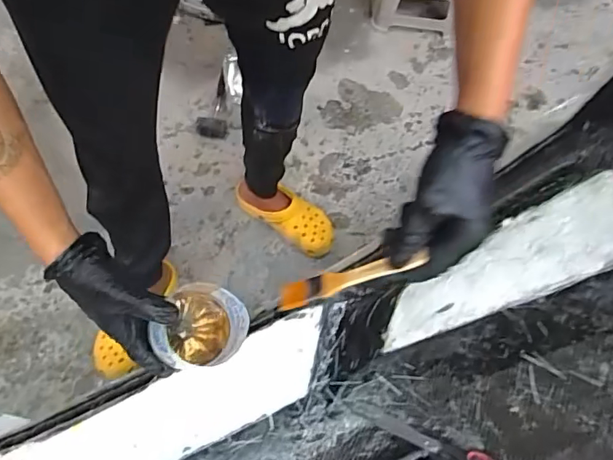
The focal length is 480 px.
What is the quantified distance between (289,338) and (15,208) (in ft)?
1.355

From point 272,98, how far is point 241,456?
1.783 ft

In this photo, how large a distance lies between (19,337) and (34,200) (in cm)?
71.9

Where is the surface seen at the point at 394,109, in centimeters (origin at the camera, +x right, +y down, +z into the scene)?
(24.2, -33.2, 133.3)

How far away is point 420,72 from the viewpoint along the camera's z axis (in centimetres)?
140.0

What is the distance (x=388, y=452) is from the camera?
0.709 meters

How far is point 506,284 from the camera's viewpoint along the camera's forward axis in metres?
0.626

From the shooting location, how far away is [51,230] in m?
0.433

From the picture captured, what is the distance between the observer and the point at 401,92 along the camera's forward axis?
1.357 m

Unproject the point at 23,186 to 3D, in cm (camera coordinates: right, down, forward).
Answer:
(-24.2, -3.7, 40.5)

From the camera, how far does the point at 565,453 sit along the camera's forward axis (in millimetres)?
620

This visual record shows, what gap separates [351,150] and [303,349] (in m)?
0.686

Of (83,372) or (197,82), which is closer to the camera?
(83,372)

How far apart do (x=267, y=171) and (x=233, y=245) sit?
21.0 cm

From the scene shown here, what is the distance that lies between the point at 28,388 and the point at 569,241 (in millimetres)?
989

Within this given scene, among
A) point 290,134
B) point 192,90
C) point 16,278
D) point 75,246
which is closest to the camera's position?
point 75,246

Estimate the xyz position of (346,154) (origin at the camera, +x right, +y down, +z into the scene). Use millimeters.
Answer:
(104, -198, 1254)

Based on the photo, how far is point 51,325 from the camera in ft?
3.278

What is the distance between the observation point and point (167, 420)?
0.665 metres

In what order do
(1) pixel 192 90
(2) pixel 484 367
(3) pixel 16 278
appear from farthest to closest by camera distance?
(1) pixel 192 90, (3) pixel 16 278, (2) pixel 484 367

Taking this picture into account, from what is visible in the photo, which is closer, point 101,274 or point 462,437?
point 101,274

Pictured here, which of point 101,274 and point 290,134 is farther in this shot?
point 290,134

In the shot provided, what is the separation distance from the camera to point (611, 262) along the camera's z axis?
1.862ft
